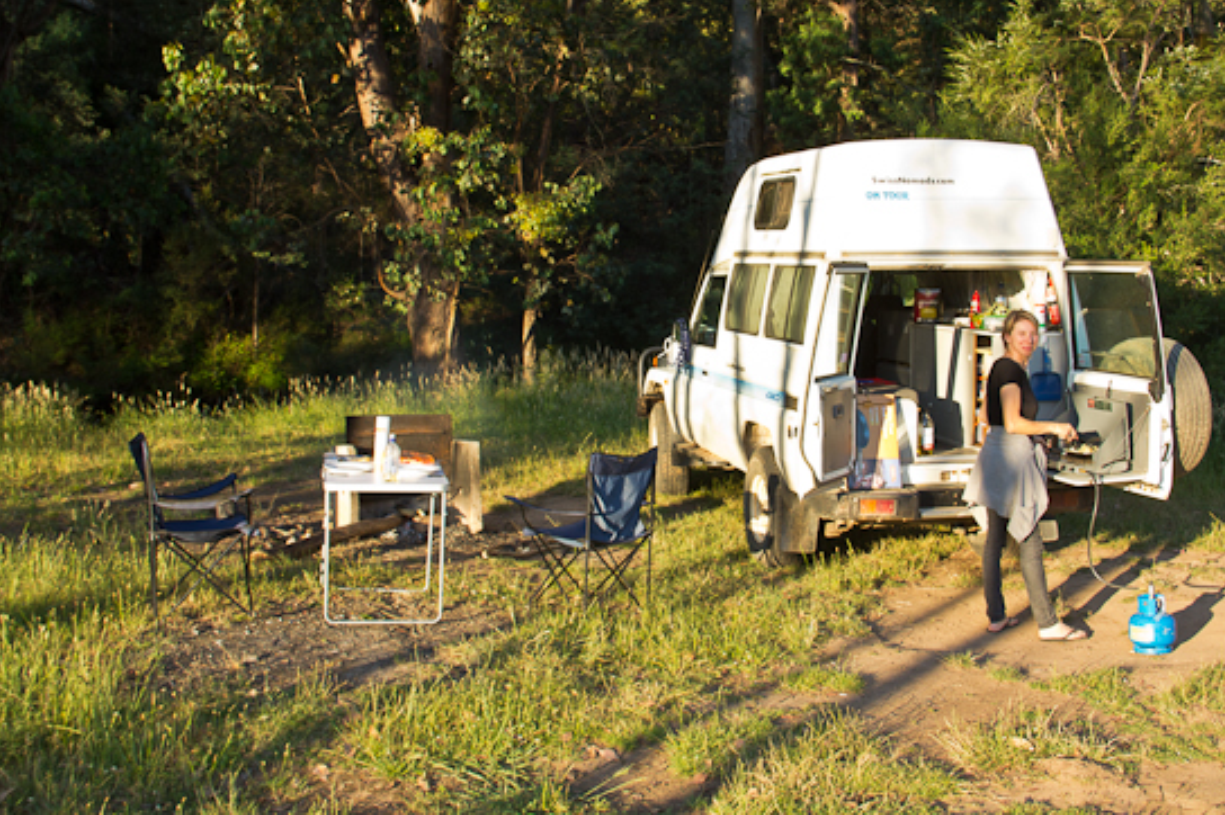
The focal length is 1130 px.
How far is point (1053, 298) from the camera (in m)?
7.70
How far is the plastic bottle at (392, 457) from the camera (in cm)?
636.7
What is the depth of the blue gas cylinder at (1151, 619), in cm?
593.8
